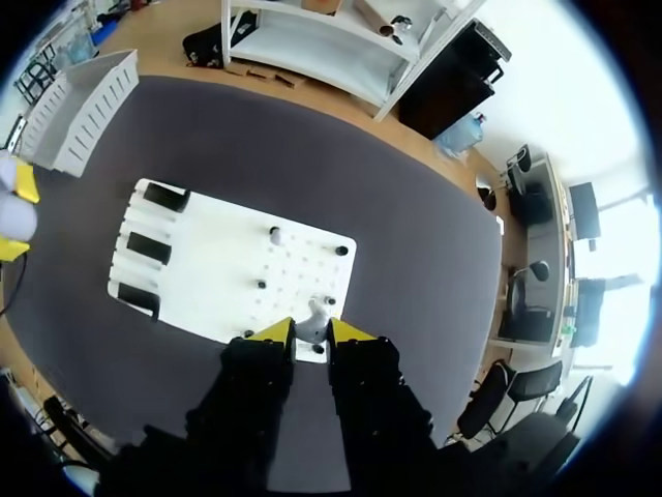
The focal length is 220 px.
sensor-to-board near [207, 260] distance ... 9 in
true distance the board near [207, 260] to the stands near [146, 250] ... 3 in
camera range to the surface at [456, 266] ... 13 in
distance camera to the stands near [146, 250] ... 7 in
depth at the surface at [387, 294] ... 11 in
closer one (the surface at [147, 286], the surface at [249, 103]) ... The surface at [147, 286]
